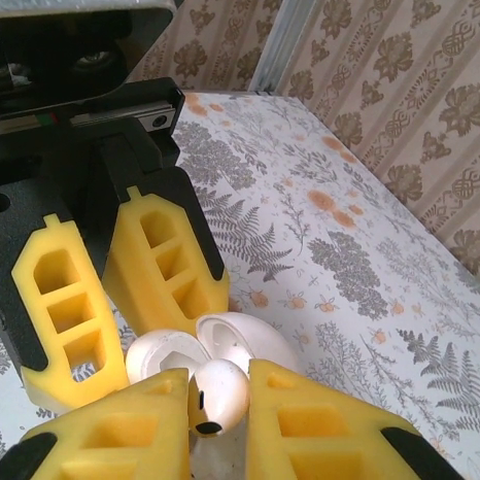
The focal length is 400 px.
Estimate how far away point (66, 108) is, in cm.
12.4
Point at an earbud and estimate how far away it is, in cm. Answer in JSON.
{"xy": [218, 400], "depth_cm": 8.1}
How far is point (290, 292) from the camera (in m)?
0.429
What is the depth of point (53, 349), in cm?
10.0
